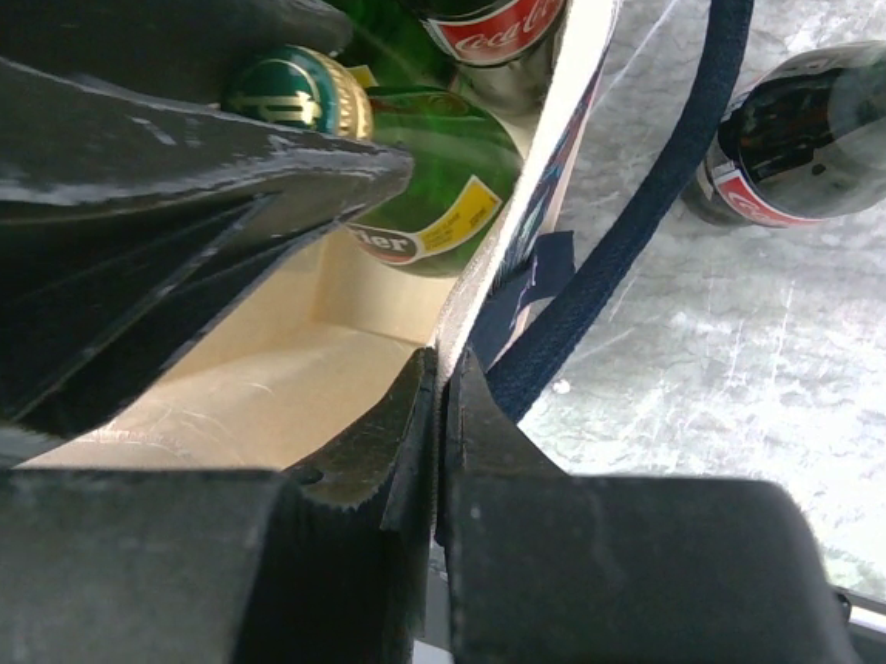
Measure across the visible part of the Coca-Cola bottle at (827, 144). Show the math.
Actual span ≈ 4.9 cm
Edge pixels: (801, 56), (848, 211)
Span in pixels = √((848 - 801)² + (211 - 56)²) = 162 px
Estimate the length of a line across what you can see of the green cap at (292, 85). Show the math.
Actual span ≈ 2.5 cm
Edge pixels: (238, 75), (368, 101)
Span in pixels = √((368 - 238)² + (101 - 75)²) = 133 px
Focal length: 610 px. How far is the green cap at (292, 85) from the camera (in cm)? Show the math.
Distance = focal length · actual span / span in pixels = 610 · 2.5 / 133 = 11.5 cm
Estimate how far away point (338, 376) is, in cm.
29.8
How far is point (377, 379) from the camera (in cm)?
30.2
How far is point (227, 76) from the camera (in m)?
0.120
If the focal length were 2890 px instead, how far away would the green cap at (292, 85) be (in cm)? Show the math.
Distance = focal length · actual span / span in pixels = 2890 · 2.5 / 133 = 54.3 cm
